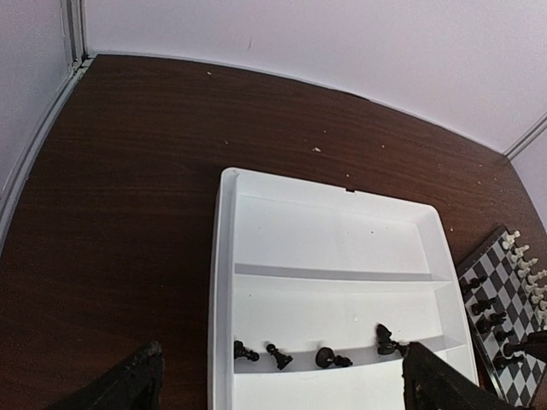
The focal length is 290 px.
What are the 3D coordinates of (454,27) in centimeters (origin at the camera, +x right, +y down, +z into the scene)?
(33.4, -35.9, 40.5)

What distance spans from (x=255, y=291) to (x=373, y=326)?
0.130 m

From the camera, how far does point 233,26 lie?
402 millimetres

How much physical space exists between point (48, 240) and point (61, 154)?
0.361 feet

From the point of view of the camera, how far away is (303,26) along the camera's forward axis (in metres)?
0.414

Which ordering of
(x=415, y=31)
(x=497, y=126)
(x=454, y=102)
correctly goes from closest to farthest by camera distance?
(x=415, y=31) → (x=454, y=102) → (x=497, y=126)

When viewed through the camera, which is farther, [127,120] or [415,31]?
[415,31]

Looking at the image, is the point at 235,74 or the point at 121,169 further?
the point at 235,74

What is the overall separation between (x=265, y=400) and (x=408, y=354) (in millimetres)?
169

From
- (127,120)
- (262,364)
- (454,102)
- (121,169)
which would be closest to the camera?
(262,364)

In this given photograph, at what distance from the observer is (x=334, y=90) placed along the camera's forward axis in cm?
50.7

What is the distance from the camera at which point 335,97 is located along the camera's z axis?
489 millimetres

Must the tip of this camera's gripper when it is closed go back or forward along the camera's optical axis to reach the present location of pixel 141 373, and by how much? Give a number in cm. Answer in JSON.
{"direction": "back", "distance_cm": 1.7}

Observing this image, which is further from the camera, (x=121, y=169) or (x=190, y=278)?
(x=121, y=169)

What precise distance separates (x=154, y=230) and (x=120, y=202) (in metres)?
0.049

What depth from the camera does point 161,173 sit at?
0.955ft

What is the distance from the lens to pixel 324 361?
0.757 ft

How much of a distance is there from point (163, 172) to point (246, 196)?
0.312 ft

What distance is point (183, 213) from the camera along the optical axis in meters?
0.276

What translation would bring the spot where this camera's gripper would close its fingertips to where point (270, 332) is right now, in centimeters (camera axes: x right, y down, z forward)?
(-1.1, 5.2, 14.7)

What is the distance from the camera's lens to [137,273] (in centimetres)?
23.1

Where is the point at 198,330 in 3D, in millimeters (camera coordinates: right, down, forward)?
(-70, 99, 225)

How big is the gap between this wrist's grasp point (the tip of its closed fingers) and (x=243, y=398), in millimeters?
151

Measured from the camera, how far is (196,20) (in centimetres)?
38.1

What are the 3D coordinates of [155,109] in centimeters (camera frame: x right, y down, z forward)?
(-16.6, -13.7, 33.7)

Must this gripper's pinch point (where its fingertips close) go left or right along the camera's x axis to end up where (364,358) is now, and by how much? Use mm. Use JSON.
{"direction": "right", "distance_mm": 81}

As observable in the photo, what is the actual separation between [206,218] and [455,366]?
1.085 feet
